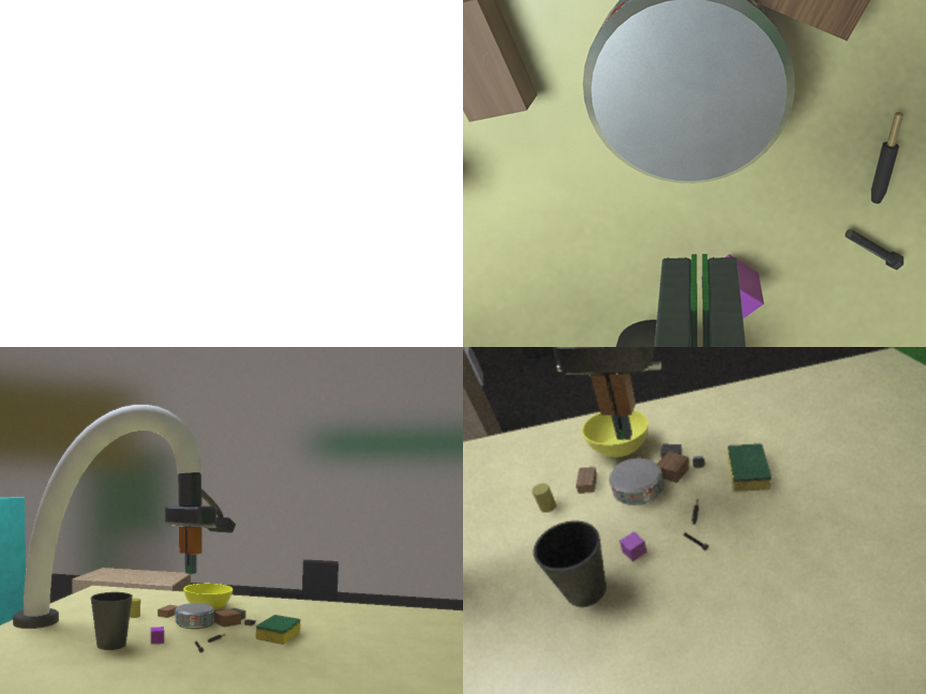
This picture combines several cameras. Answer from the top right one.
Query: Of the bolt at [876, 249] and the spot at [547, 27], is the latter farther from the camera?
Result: Nope.
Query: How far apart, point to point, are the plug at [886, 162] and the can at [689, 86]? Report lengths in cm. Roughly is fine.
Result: Roughly 12 centimeters in a straight line.
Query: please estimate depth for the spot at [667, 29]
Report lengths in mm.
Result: The depth is 162 millimeters.
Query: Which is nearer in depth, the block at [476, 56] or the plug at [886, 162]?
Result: The block, it seems.
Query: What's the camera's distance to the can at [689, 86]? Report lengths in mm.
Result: Its depth is about 174 millimeters.
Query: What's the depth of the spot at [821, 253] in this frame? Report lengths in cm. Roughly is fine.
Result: Roughly 27 centimeters from the viewpoint.
